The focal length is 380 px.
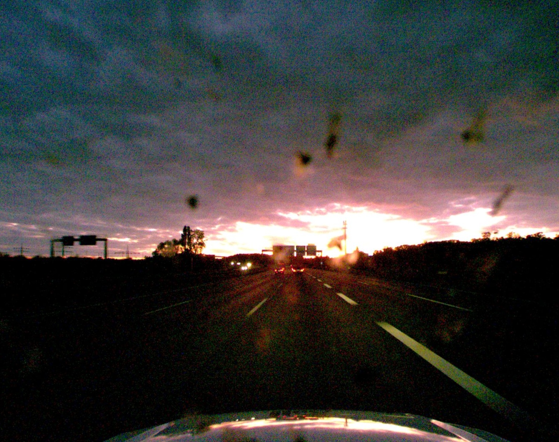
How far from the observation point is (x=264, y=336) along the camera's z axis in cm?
812

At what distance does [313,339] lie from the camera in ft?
24.8

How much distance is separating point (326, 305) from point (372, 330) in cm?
586

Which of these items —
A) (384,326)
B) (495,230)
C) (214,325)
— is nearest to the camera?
(384,326)

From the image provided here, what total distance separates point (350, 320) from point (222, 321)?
3.58 meters

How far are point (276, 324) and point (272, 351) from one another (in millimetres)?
3211

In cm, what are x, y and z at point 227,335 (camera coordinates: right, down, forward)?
(-114, 253, 837)

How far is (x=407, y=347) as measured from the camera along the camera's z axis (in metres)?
6.61

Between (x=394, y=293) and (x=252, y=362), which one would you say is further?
(x=394, y=293)

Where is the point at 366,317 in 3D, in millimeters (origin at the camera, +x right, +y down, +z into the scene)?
(2508, 2723, 10616)

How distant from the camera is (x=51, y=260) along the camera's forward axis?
73.3 m

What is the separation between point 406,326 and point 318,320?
2.48 metres

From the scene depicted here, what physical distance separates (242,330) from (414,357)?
447 cm

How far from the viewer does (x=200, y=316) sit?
12.0 m

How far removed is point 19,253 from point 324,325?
249 ft

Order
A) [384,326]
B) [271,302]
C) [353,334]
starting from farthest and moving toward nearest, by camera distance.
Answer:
[271,302] → [384,326] → [353,334]

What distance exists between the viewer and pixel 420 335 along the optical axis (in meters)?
7.69

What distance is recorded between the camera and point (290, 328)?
912 centimetres

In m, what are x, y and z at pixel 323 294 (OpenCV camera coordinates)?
(2.37, 3.77, 19.43)

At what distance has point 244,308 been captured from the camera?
554 inches

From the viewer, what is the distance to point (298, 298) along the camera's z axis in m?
17.8

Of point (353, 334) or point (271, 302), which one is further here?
point (271, 302)

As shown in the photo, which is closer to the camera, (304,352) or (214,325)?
(304,352)
